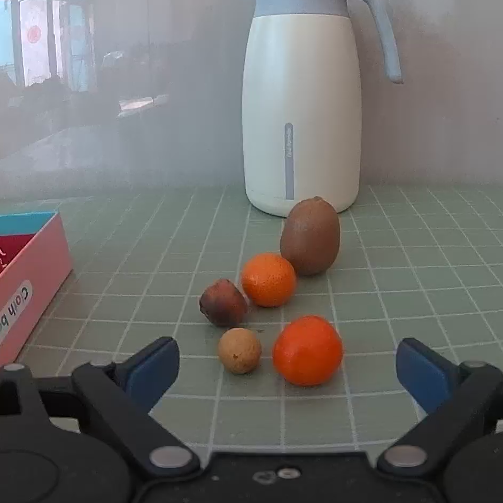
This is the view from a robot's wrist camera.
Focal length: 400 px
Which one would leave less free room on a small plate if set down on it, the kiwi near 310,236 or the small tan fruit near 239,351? the kiwi
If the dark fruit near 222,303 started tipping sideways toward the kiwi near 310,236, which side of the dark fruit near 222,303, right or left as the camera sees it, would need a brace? right
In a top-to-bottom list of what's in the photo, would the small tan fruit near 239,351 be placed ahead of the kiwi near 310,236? no
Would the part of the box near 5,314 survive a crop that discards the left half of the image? no
